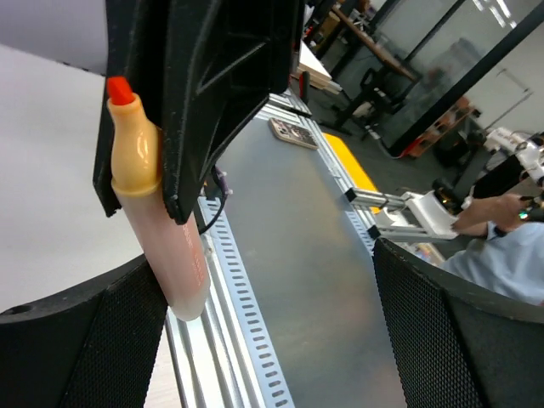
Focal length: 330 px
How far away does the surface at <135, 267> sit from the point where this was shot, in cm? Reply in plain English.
Seen from the camera, the surface at <135, 267> lies at a depth of 11 centimeters.

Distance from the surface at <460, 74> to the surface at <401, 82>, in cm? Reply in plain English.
The estimated distance from the surface at <460, 74> to the surface at <401, 82> is 69 centimeters.

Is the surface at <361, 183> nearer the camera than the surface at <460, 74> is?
Yep.

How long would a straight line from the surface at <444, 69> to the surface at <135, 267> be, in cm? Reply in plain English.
The distance from the surface at <444, 69> to the surface at <135, 267> is 471 centimeters.

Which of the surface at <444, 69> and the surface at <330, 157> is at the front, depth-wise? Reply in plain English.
Of the surface at <330, 157> and the surface at <444, 69>, the one nearer the lens is the surface at <330, 157>.

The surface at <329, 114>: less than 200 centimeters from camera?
Nope.

